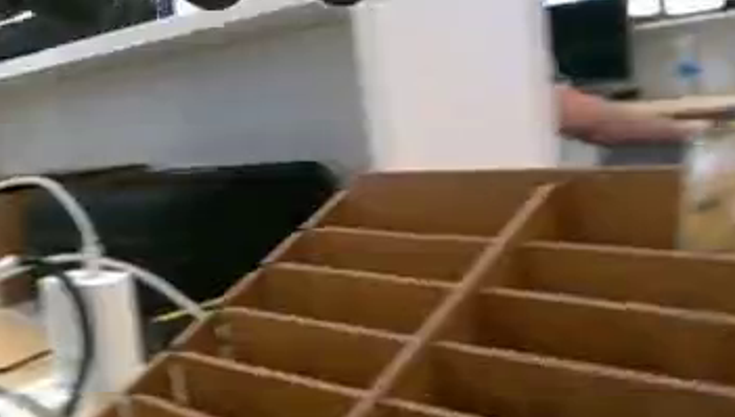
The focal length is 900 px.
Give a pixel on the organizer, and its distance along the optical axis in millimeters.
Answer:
[576,407], 245 millimeters

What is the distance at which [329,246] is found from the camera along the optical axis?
36.5 centimetres

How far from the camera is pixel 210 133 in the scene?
0.945 m

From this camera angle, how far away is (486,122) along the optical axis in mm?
665

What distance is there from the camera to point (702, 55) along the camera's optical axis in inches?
111.45

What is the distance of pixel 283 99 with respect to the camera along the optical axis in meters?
0.867

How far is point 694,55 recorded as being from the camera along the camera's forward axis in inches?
112.09

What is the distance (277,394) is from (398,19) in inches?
13.83

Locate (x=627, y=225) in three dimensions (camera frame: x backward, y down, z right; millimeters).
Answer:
(-308, 5, 82)

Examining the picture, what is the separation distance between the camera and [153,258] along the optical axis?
29.79 inches

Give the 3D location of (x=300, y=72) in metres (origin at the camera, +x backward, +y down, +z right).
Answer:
(-0.842, -0.127, -0.065)

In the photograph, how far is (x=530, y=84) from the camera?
2.311 feet
